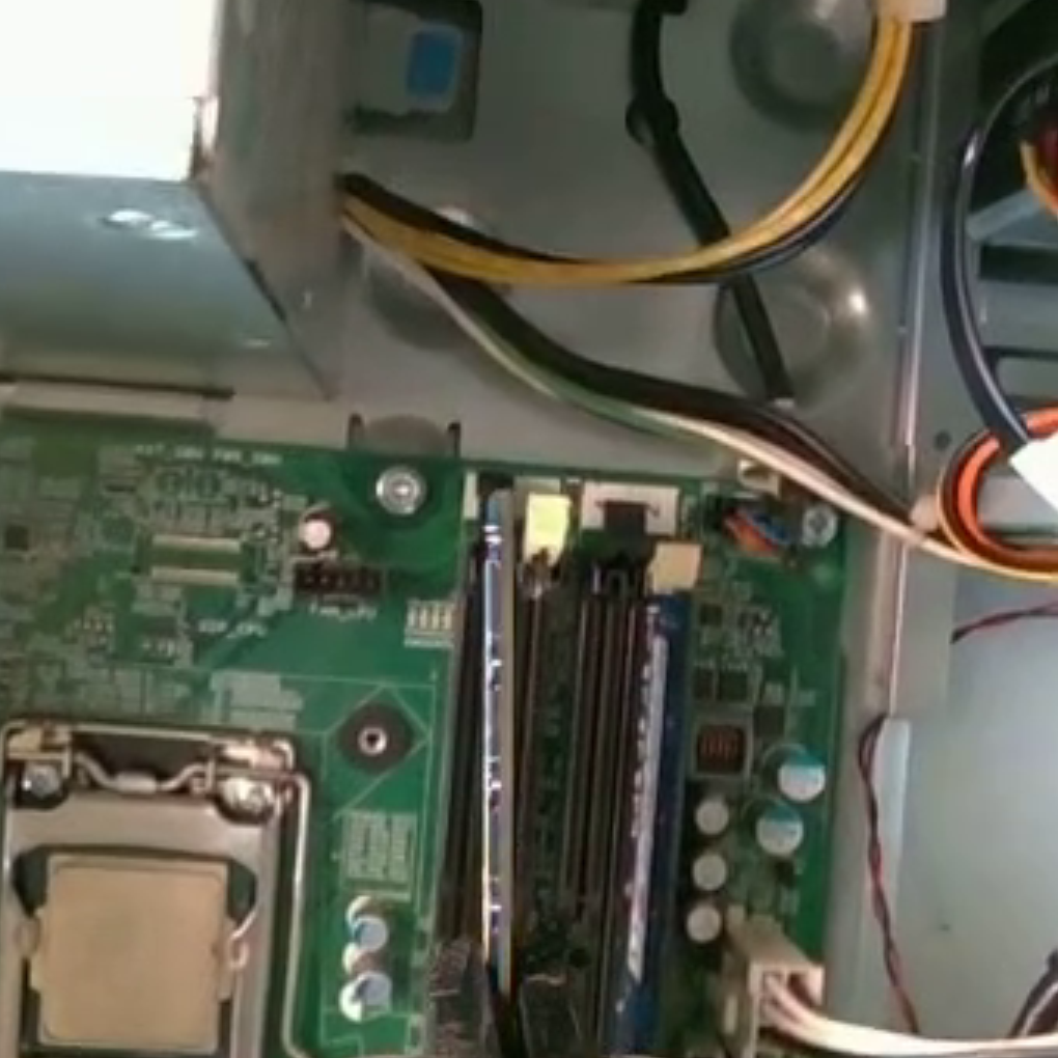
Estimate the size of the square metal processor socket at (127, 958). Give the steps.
Real size ≈ 3.3 cm
Edges: (124, 1049), (131, 856)
Size in pixels = √((131 − 124)² + (1049 − 856)²) = 193 px
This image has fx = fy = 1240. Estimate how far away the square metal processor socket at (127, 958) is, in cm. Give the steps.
Depth = focal length × real size / size in pixels = 1240 × 3.3 / 193 = 21.2 cm
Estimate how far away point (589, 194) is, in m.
0.226
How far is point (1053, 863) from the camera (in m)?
0.233
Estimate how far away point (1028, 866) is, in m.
0.233
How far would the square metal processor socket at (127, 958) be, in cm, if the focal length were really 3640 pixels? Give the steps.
Depth = focal length × real size / size in pixels = 3640 × 3.3 / 193 = 62.2 cm
